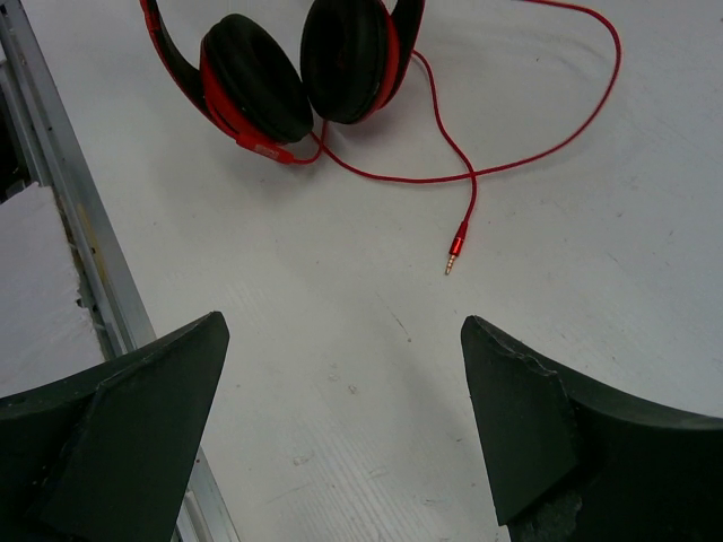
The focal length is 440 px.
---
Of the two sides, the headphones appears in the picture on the left.
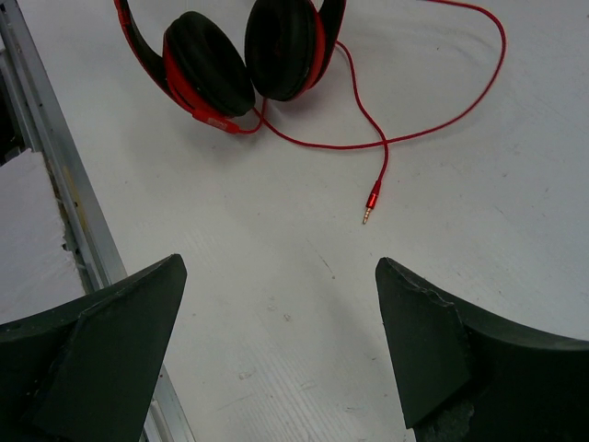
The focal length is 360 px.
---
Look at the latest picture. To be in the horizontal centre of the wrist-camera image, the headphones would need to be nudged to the right.
